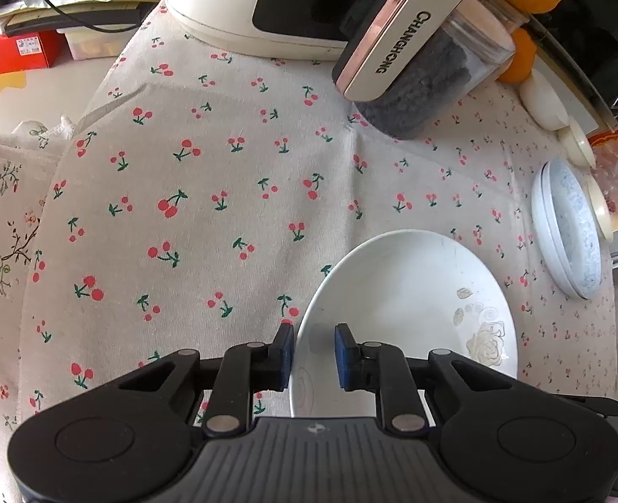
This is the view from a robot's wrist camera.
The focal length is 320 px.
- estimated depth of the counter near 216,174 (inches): 6.8
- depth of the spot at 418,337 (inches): 7.2
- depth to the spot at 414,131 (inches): 8.9
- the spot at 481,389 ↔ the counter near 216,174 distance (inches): 6.6
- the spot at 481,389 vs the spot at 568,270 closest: spot at 481,389
